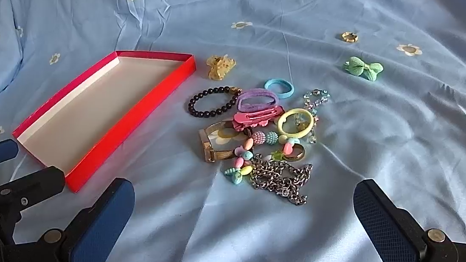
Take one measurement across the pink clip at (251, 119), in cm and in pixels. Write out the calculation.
Actual size ~ 5.7 cm
Edges: (233, 122), (282, 114)
Size in pixels = sqrt((282 - 233)**2 + (122 - 114)**2) = 50 px
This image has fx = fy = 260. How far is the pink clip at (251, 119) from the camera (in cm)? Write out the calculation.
Depth = focal length * actual size / size in pixels = 260 * 5.7 / 50 = 29.6 cm
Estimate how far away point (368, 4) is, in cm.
49.7
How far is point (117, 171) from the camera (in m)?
0.265
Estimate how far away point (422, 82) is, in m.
0.277
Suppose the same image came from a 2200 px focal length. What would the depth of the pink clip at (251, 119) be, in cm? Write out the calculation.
Depth = focal length * actual size / size in pixels = 2200 * 5.7 / 50 = 250.8 cm
